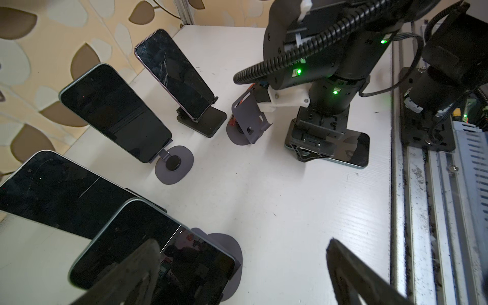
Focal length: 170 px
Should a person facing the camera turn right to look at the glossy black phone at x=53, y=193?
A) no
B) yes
B
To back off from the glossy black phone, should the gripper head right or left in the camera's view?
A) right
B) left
A
